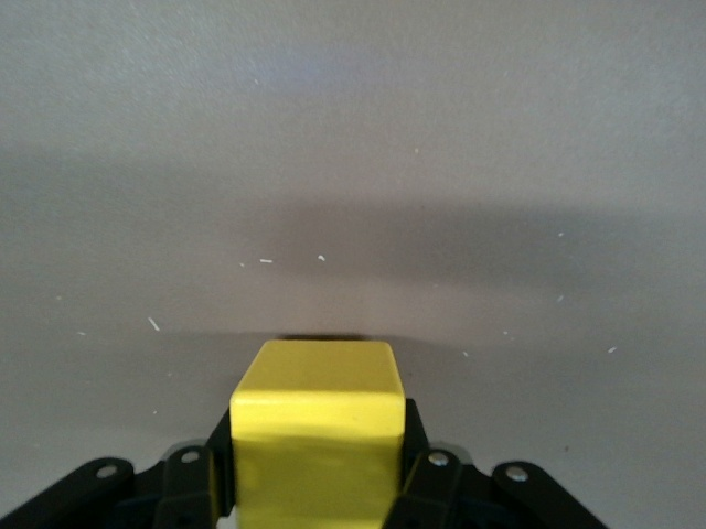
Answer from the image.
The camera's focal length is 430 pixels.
Let me know the depth of the yellow block. Reply in plain English. The camera is 0.121m from the yellow block.
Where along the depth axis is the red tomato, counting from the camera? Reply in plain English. I don't see the red tomato anywhere in the frame.
I need the actual distance from the point at (458, 218) to the point at (161, 181), not the on-screen one. Reply in plain English. That's roughly 0.114m.
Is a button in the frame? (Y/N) N
